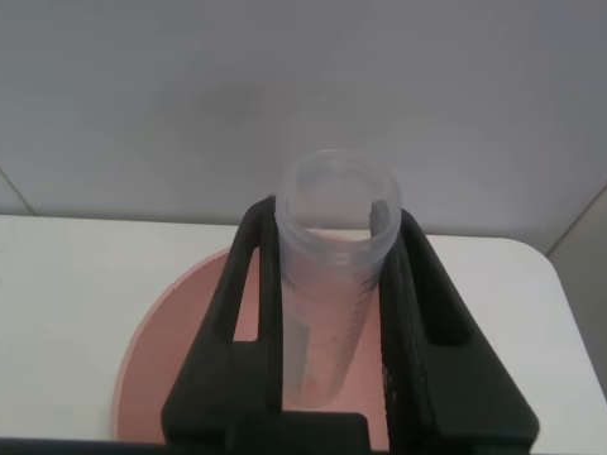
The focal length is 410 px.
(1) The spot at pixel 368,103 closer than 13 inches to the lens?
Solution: Yes.
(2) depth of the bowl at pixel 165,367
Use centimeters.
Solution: About 18.3 centimeters.
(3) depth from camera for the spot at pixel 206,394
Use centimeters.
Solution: About 7.0 centimeters.
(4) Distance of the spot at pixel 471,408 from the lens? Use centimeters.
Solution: About 6.8 centimeters.
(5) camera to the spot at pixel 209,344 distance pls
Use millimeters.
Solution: About 80 millimeters.
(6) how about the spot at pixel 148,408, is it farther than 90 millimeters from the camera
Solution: Yes.
